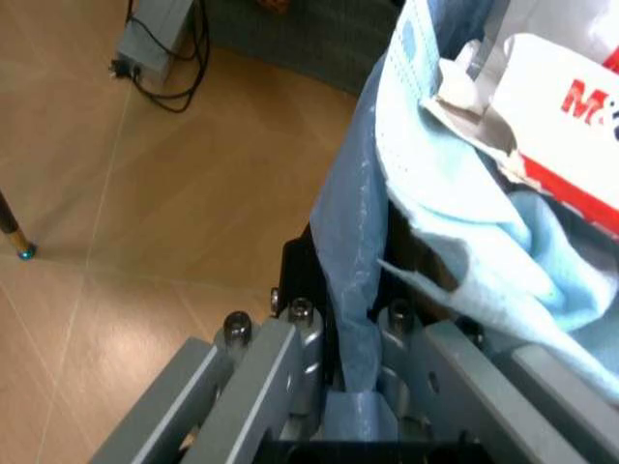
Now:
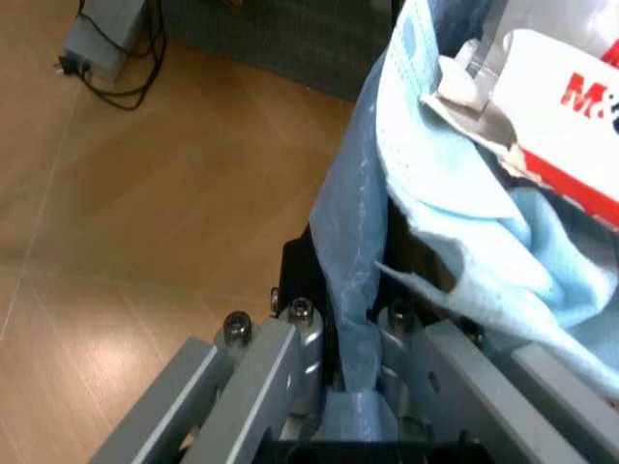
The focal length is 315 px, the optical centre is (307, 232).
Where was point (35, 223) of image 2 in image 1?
[95, 222]
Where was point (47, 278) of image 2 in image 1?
[108, 276]
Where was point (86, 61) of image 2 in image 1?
[137, 64]
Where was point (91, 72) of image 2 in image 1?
[142, 75]
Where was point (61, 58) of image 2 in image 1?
[114, 61]
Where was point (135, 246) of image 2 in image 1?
[188, 246]
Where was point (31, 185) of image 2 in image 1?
[90, 185]
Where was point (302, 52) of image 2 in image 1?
[341, 58]
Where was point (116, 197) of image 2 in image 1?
[168, 198]
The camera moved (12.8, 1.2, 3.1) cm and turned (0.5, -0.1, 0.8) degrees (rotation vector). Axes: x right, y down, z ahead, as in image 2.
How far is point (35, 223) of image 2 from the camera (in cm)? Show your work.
In image 1: (95, 222)
Lens distortion: small
Without the rotation = (95, 222) rotated by (-0.5, 0.1, -0.8) degrees = (96, 228)
Disparity in x = 96 − 35 = 61 px
Pixels from centre = 96 − 307 = -211 px
Depth = (focal length × move right − pixels from centre × move ahead) / disparity = (315 × 12.8 − (-211) × 3.1) / 61 = (4032 − (-654.1)) / 61 = 4686.1 / 61 = 76.8 cm
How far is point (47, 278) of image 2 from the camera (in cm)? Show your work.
In image 1: (108, 276)
Lens distortion: small, but non-square pixels can throw off triangulation
Depth ≈ 73.9 cm
